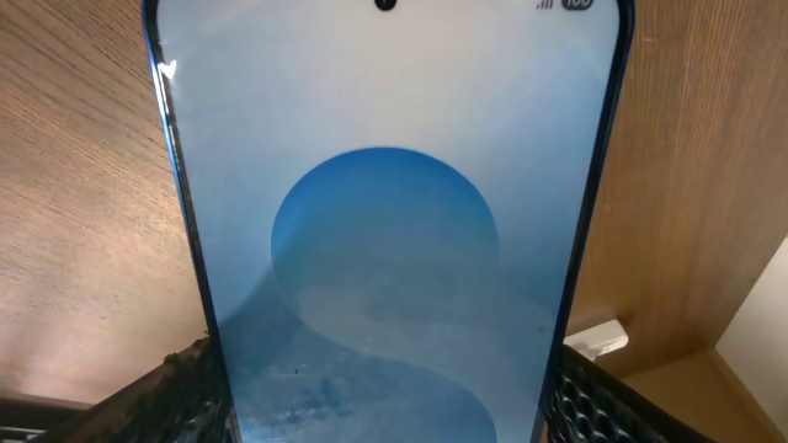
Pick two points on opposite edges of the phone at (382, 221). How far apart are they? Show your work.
Physical size ~ 7.8 cm
Opposite edges: (186, 221), (589, 221)
Size in pixels = 589 - 186 = 403 px
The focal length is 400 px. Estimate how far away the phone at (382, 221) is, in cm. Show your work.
Depth = focal length * physical size / size in pixels = 400 * 7.8 / 403 = 7.7 cm
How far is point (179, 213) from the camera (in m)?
0.232
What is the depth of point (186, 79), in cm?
6.7
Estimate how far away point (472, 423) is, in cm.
9.8
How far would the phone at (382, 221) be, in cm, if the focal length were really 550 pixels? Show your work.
Depth = focal length * physical size / size in pixels = 550 * 7.8 / 403 = 10.6 cm
